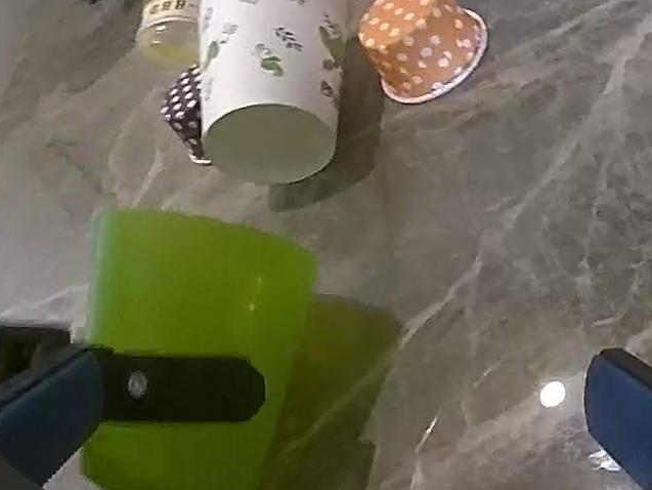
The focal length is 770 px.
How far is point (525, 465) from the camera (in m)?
0.18
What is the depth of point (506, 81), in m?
0.27
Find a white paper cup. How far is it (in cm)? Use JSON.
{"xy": [270, 6], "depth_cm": 29.5}
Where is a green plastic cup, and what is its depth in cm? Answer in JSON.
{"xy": [179, 284], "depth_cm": 20.2}
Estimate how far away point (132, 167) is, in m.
0.42
